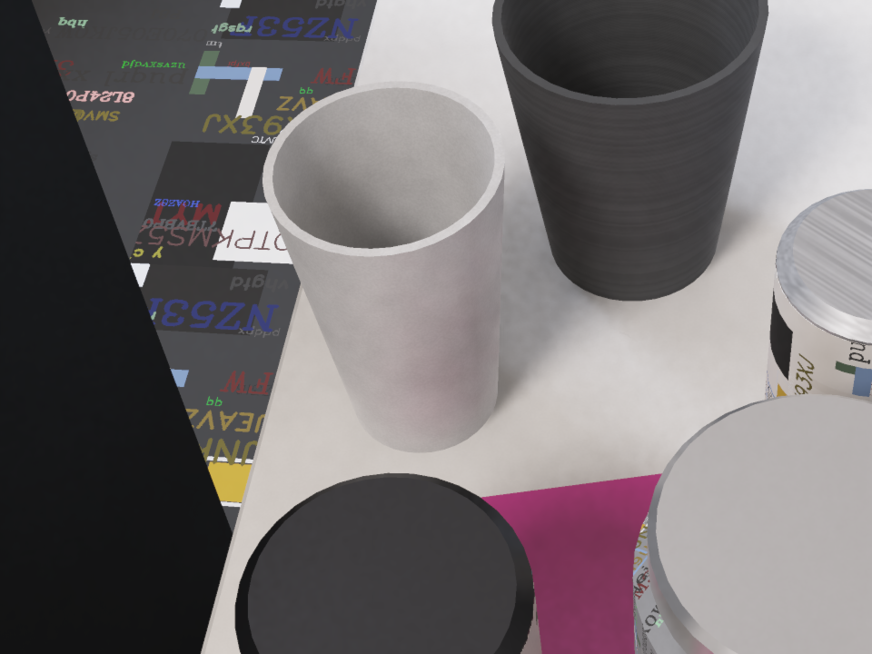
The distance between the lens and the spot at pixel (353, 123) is 20.5 in.
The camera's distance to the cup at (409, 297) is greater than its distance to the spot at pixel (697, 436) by 4.1 in.
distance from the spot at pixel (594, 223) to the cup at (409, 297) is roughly 3.9 in
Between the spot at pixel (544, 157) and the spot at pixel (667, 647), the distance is 8.7 in.
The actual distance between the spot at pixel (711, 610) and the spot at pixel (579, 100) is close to 8.0 in.
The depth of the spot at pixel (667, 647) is 14.5 in.
